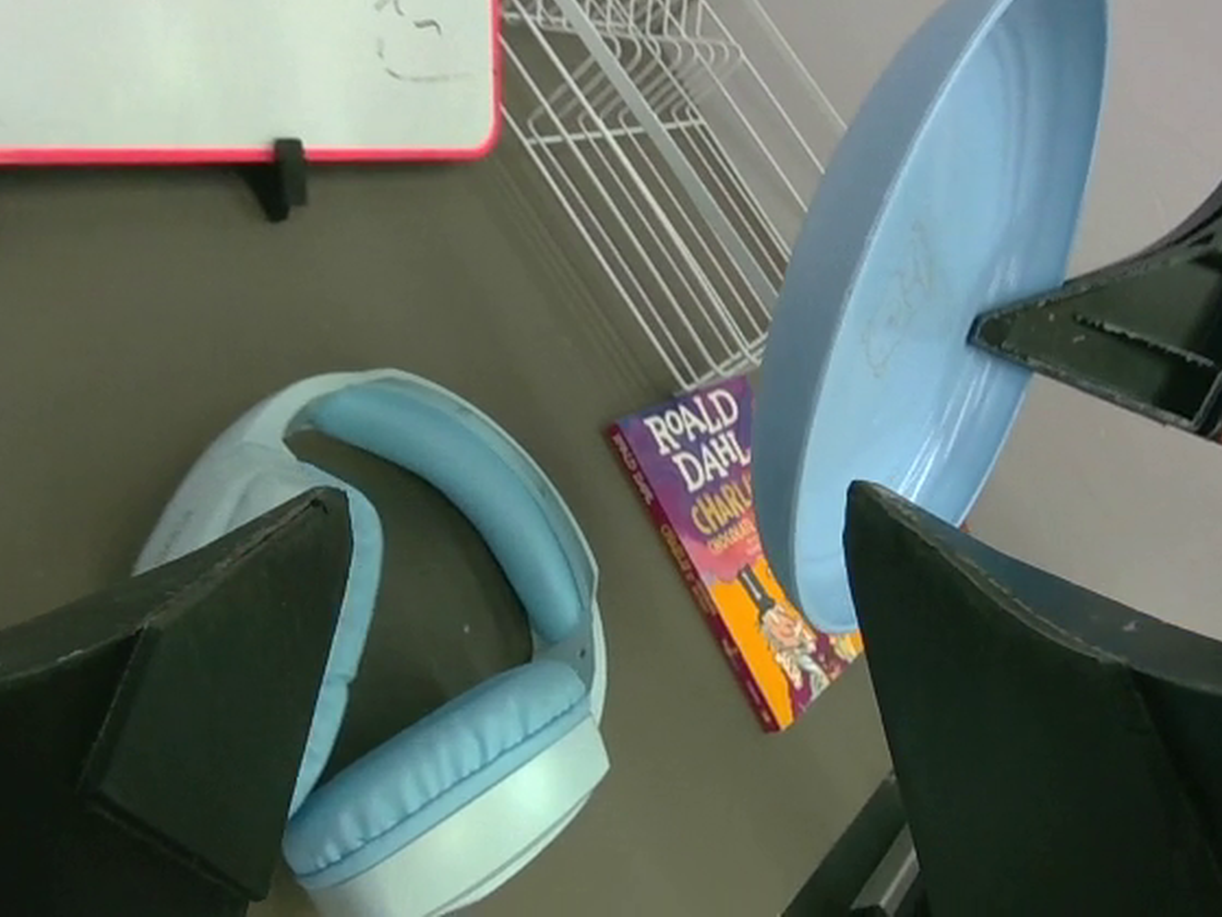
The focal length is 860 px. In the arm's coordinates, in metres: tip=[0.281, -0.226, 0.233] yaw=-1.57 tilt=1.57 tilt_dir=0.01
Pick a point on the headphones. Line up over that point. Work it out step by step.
Headphones: pixel (457, 802)
Going straight down, the gripper lands at: (184, 782)
Error right in the image ≈ 0.057 m
Error up in the image ≈ -0.013 m
Image right, in the arm's axes = (cos(yaw), sin(yaw)) = (cos(-1.57), sin(-1.57)) = (0.001, -1.000)
Image up, in the arm's axes = (-sin(yaw), cos(yaw)) = (1.000, 0.001)
Move = error right * image right + error up * image up = 0.057 * (0.001, -1.000) + (-0.013) * (1.000, 0.001) = (-0.013, -0.057) m
Target = tip + move = (0.281, -0.226) + (-0.013, -0.057) = (0.268, -0.283) m
Distance to move = sqrt((-0.013)^2 + (-0.057)^2) = 0.058 m
Already lined up (within 0.02 m)? 0.058 >= 0.02, so no
